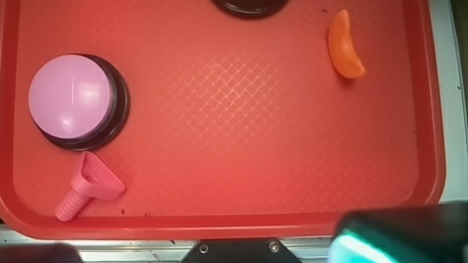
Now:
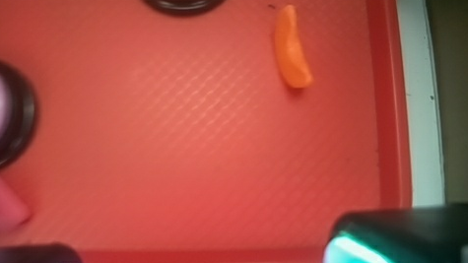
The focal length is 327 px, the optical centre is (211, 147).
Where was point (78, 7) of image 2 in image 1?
[160, 11]
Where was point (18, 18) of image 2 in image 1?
[107, 19]
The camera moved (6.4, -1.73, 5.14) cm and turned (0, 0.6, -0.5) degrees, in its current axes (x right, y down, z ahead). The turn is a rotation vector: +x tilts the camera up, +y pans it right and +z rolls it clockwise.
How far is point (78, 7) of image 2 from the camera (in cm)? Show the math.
Match in image 1: (160, 11)
Lens distortion: small
Without the rotation = (160, 11) rotated by (0, -0.6, 0.5) degrees = (158, 10)
Disparity in x = 158 - 78 = 80 px
Pixels from centre = 158 - 211 = -53 px
Depth = (focal length × move right - pixels from centre × move ahead) / disparity = (327 × 6.4 - (-53) × 5.14) / 80 = (2092.8 - (-272.42)) / 80 = 2365.22 / 80 = 29.6 cm
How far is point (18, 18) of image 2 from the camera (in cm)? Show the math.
Match in image 1: (107, 19)
Lens distortion: too large to triangulate
Depth by eye ≈ 28.5 cm
